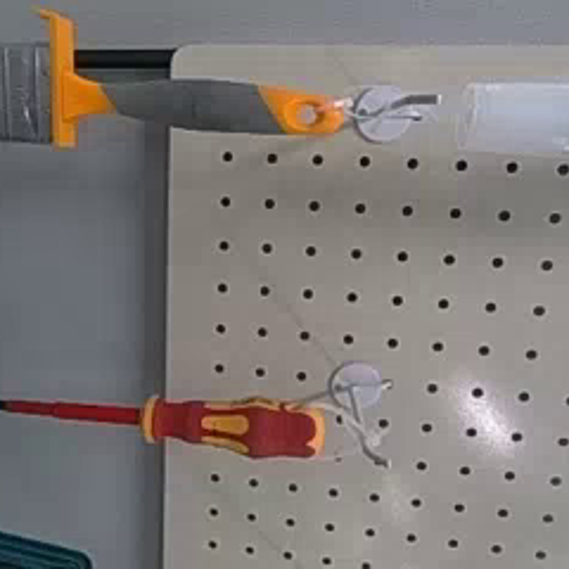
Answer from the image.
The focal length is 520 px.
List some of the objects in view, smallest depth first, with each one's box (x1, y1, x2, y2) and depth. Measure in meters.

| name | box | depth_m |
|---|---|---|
| red tube | [2, 401, 140, 424] | 0.295 |
| white round hook | [351, 85, 424, 142] | 0.304 |
| white round hook | [330, 363, 391, 410] | 0.346 |

